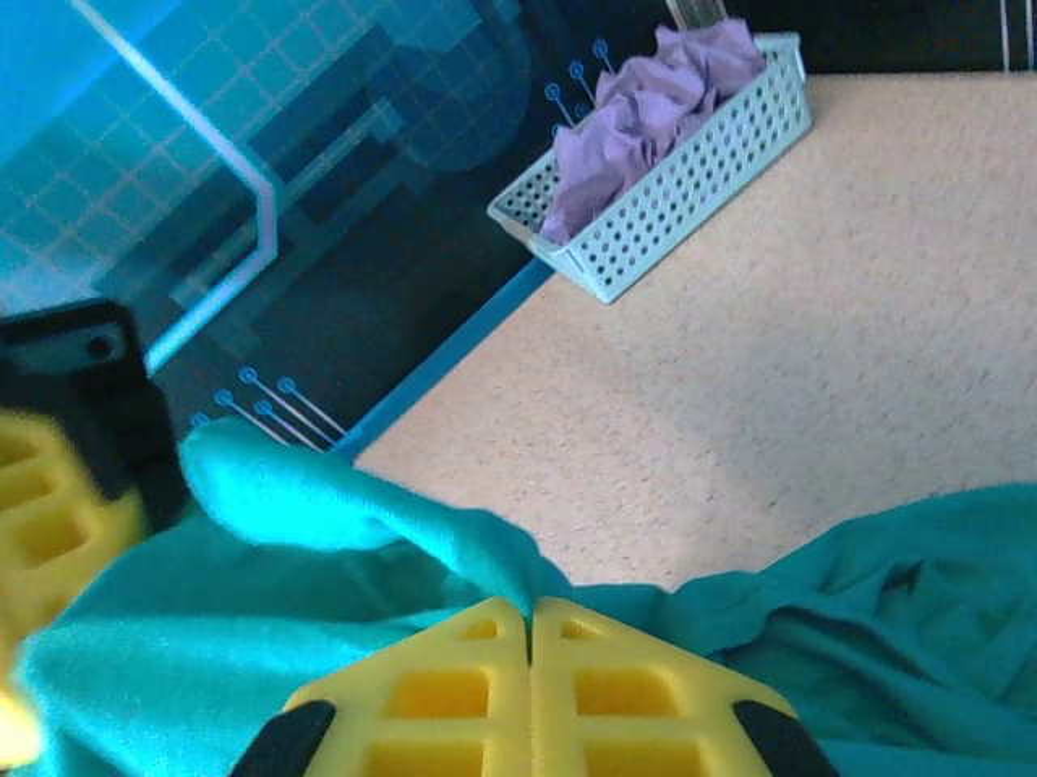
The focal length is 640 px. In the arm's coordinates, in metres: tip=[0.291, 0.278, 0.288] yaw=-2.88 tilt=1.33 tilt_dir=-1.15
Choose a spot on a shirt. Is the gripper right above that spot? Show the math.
Shirt: pixel (906, 599)
Spot straight below the gripper: (530, 630)
Error right in the picture ≈ 0.053 m
Error up in the picture ≈ 0.103 m
Picture right, in the arm's axes = (cos(yaw), sin(yaw)) = (cos(-2.88), sin(-2.88)) = (-0.966, -0.259)
Picture up, in the arm's axes = (-sin(yaw), cos(yaw)) = (0.259, -0.966)
Move = error right × picture right + error up × picture up = 0.053 × (-0.966, -0.259) + 0.103 × (0.259, -0.966) = (-0.025, -0.113) m
Goal = tip + move = (0.291, 0.278) + (-0.025, -0.113) = (0.266, 0.165) m
Length of the move = √((-0.025)² + (-0.113)²) = 0.116 m
Lined up (within 0.02 m)? 0.116 ≥ 0.02, so no
